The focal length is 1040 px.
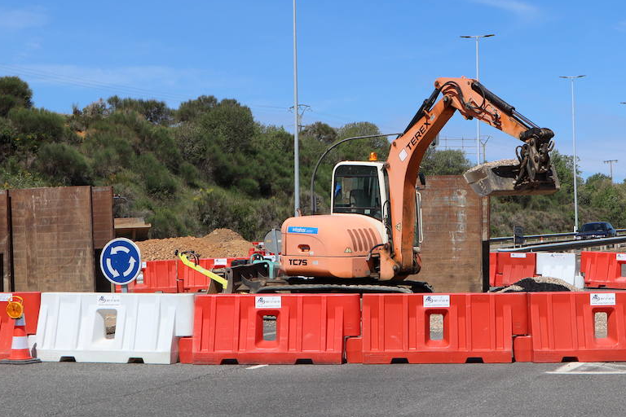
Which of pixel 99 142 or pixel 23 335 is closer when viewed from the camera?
pixel 23 335

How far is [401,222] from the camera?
51.4 feet

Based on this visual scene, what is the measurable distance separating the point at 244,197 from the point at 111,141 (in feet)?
28.7

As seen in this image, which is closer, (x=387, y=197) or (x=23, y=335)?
(x=23, y=335)

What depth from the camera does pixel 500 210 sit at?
7635 centimetres

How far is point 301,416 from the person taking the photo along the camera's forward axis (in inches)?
361

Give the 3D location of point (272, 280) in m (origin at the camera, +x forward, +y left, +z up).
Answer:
(16.06, 0.61, -1.10)

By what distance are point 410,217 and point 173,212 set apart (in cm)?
3541

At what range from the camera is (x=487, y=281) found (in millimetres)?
22051

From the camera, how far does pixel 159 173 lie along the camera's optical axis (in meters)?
57.1

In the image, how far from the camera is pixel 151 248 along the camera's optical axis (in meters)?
34.9

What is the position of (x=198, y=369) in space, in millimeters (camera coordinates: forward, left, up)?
(12483, 1344, -1896)

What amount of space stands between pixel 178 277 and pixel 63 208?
4341 mm

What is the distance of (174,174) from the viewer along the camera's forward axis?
61.4 meters

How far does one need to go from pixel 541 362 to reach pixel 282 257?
4862mm

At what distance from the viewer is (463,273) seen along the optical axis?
21.7 meters

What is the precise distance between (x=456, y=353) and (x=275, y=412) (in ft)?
11.7

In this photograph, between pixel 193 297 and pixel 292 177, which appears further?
pixel 292 177

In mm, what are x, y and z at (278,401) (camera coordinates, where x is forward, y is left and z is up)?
(10027, 324, -1832)

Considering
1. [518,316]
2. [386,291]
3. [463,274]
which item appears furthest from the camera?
[463,274]

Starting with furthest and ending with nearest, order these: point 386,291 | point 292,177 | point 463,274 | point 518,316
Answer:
point 292,177
point 463,274
point 386,291
point 518,316

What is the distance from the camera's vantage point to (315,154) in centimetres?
7787

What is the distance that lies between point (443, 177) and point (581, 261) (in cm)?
896
